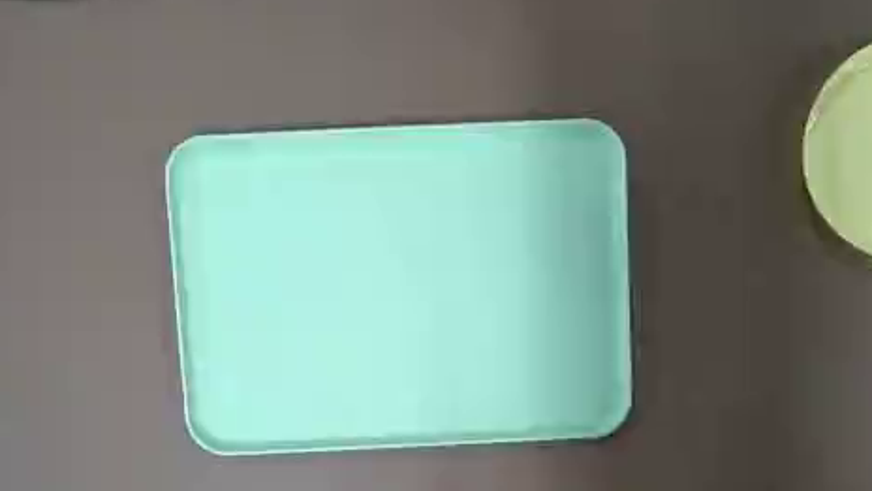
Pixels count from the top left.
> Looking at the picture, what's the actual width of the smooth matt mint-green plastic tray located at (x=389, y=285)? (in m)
0.270m, roughly.
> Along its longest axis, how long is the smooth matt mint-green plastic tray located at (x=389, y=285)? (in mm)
I'd say 385mm.
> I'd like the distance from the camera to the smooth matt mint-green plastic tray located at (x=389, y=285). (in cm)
Roughly 62.5cm from the viewpoint.
